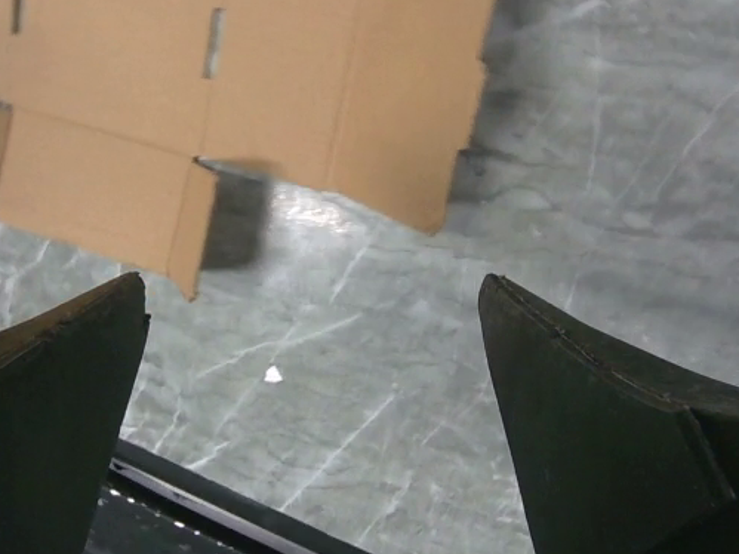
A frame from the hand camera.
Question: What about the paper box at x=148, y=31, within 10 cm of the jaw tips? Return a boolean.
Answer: False

